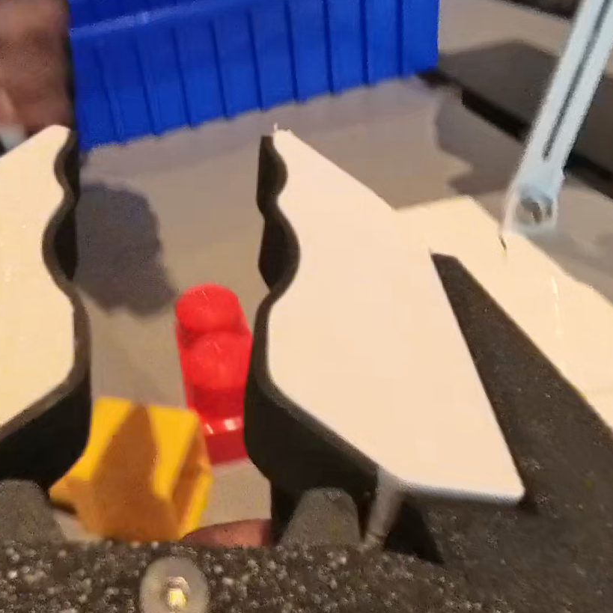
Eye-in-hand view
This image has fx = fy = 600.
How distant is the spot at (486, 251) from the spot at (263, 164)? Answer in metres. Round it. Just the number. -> 0.23
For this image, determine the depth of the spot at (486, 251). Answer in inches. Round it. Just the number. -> 13
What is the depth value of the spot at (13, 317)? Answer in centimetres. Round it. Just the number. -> 8
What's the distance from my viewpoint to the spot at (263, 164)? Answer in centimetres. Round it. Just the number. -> 12
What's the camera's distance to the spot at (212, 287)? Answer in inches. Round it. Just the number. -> 10
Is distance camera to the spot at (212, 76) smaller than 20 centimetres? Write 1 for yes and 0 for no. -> 0
